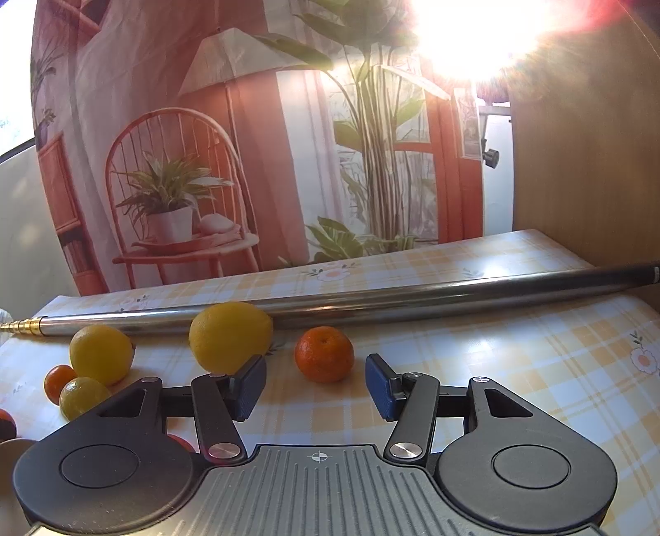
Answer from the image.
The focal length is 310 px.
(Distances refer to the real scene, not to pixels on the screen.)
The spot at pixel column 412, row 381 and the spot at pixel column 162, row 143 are 72.7 centimetres apart.
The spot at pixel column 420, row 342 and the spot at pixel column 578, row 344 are 13.3 centimetres apart.
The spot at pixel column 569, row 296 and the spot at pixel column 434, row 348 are 14.9 centimetres apart.
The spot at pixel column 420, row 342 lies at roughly 22.1 centimetres from the camera.
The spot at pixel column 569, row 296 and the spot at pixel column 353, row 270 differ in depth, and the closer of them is the spot at pixel column 569, row 296.
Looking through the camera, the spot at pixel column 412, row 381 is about 9.5 centimetres away.
